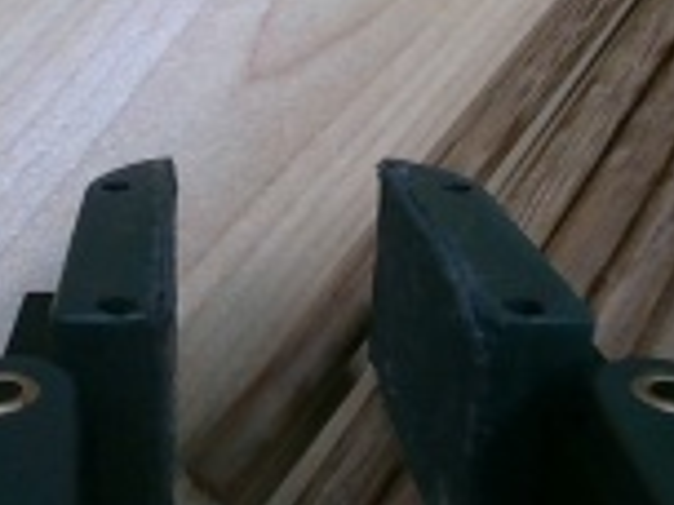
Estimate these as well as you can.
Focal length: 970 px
Check whether the distance from the camera to point [152, 192] is below 0.06 m.
no
Tell me how far into the scene point [303, 28] sits, measured from the camera. Give it in metres. Roughly is fine.
About 0.14 m from the camera.
Say whether point [614, 183] is located less than 0.07 m from the camera that shot this.
no
